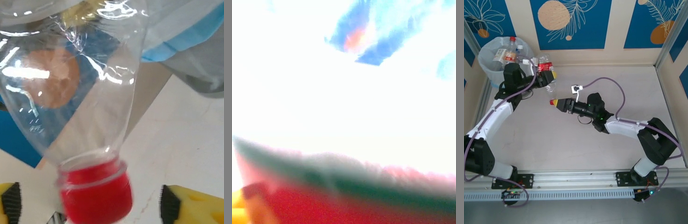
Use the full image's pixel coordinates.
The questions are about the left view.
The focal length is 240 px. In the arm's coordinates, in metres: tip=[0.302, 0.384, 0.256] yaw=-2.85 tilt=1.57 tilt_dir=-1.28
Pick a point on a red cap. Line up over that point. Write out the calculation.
Red cap: pixel (95, 198)
Going straight down, the gripper lands at: (91, 195)
Offset right in the image: about 0.001 m
Offset up in the image: about -0.001 m
Image right, in the arm's axes = (cos(yaw), sin(yaw)) = (cos(-2.85), sin(-2.85)) = (-0.958, -0.287)
Image up, in the arm's axes = (-sin(yaw), cos(yaw)) = (0.287, -0.958)
Move = offset right * image right + offset up * image up = 0.001 * (-0.958, -0.287) + (-0.001) * (0.287, -0.958) = (-0.001, 0.001) m
Target = tip + move = (0.302, 0.384) + (-0.001, 0.001) = (0.301, 0.385) m
Distance to move = sqrt((-0.001)^2 + 0.001^2) = 0.001 m
Lined up before moving (within 0.02 m)? 0.001 < 0.02, so yes
